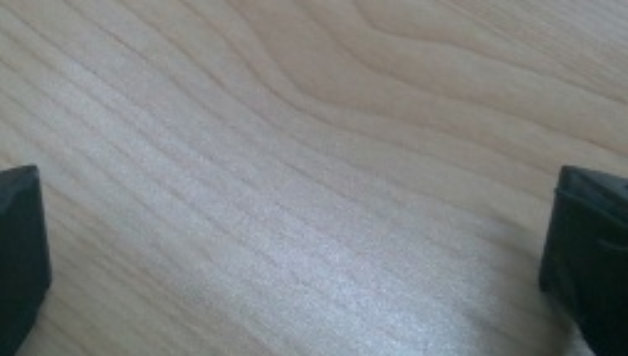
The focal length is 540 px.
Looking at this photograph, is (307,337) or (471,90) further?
(471,90)

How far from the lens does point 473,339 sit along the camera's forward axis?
9.8 cm

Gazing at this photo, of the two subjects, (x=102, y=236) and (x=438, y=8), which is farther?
(x=438, y=8)

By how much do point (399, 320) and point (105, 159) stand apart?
0.210ft

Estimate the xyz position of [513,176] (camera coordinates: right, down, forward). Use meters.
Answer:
(0.039, 0.000, 0.113)

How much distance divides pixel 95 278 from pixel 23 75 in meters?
0.050

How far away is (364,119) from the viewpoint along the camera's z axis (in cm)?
11.5

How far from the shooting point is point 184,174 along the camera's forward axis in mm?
105

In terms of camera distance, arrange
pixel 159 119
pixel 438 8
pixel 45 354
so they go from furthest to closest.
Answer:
pixel 438 8, pixel 159 119, pixel 45 354

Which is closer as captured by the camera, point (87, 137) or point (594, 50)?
point (87, 137)

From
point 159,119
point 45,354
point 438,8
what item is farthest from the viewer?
point 438,8

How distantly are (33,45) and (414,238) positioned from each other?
0.304 feet

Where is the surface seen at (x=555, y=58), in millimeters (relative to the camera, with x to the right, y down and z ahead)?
(54, -27, 127)

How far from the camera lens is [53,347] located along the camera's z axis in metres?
0.089

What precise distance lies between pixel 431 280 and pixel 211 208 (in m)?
0.043

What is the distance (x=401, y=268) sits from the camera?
4.03 inches

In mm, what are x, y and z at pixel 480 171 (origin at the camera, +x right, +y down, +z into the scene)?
(33, -1, 113)

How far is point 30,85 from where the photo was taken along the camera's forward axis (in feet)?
0.360

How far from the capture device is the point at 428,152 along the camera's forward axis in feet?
0.372

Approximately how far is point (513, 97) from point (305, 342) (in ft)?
0.226

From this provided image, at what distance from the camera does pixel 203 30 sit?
121mm

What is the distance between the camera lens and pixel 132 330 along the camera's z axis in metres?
0.092

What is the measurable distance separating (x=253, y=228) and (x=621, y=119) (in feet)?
0.268
